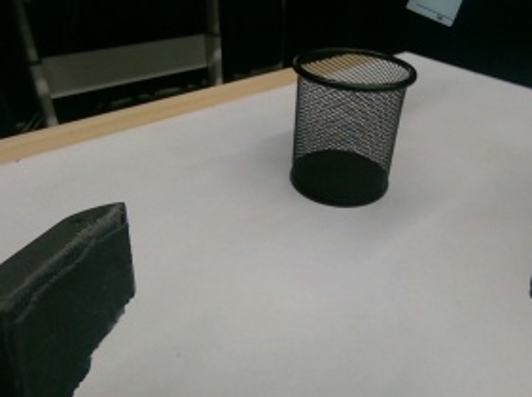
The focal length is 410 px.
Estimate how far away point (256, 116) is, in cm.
45.0
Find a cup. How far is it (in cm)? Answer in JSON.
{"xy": [351, 125], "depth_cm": 28.5}
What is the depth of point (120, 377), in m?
0.196
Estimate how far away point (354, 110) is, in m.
0.277
